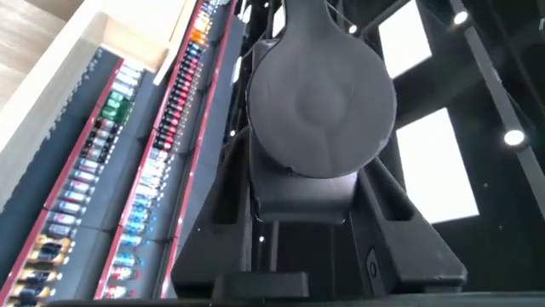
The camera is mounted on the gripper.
The estimated depth of the point at x=19, y=30 from the camera is 59.8 cm.
From the camera, the point at x=139, y=36 is more distant than the point at x=18, y=57 by 14.7 cm.
The distance between the lens and the point at x=17, y=116 is 37.5 cm.
The distance between the lens and the point at x=55, y=228 is 206.8 cm.
Looking through the camera, the point at x=85, y=228 is about 221.7 cm away.
The point at x=25, y=35 appears at a camera distance of 60.5 cm.
